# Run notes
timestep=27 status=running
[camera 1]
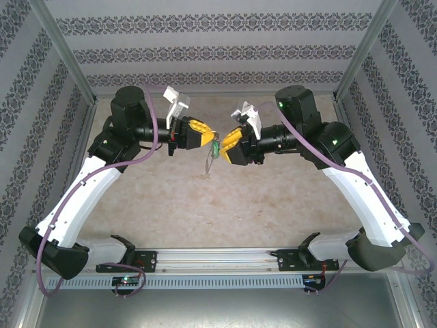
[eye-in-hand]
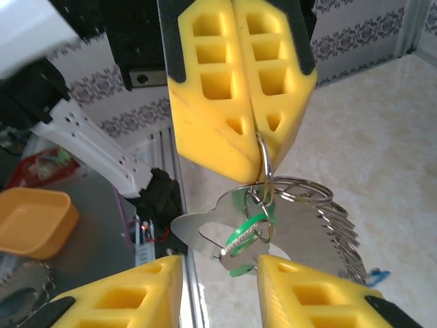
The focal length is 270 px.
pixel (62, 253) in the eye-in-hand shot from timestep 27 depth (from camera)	64.5 centimetres
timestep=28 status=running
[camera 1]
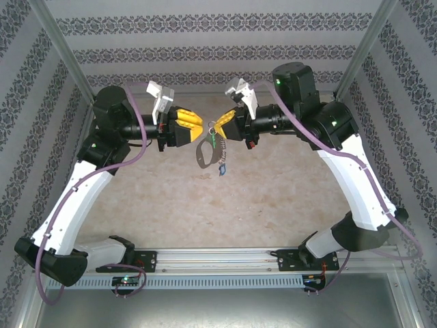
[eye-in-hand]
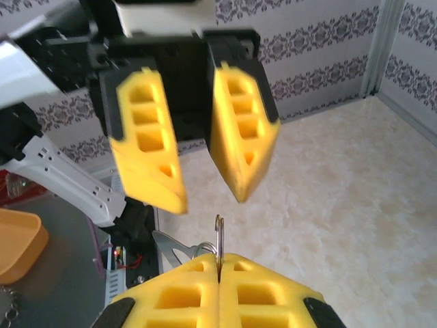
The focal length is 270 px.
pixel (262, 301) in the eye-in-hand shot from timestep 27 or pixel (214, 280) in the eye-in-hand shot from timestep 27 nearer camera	pixel (262, 301) in the eye-in-hand shot from timestep 27
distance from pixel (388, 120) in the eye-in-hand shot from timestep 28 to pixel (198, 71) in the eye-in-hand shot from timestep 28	76.2 centimetres
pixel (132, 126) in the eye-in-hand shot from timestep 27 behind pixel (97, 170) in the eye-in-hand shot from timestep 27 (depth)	34.9 centimetres
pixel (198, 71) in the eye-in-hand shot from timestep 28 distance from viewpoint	15.4 centimetres
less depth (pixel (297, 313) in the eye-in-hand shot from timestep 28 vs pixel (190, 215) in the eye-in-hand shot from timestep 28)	pixel (297, 313) in the eye-in-hand shot from timestep 28
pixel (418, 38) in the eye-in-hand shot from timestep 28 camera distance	66.4 centimetres
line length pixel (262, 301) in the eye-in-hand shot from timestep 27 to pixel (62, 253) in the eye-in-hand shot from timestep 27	70.2 centimetres
